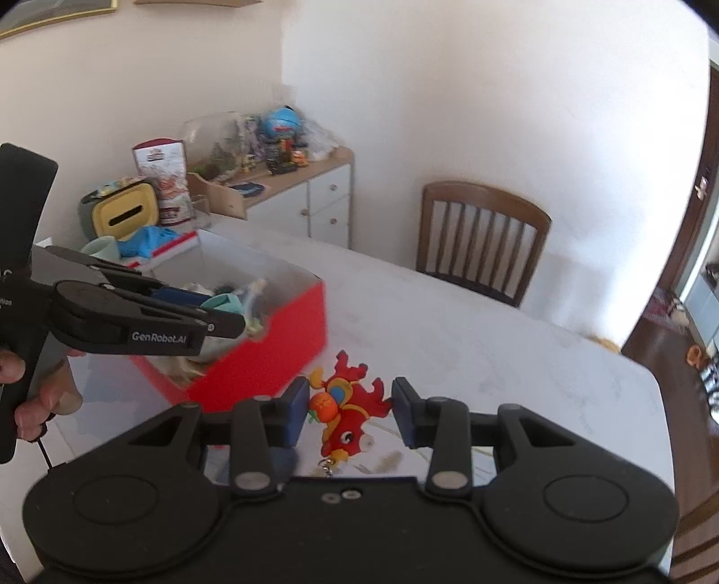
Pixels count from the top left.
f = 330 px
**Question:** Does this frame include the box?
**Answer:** Yes

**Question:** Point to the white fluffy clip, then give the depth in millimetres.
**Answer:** No white fluffy clip in view, so I can't say.

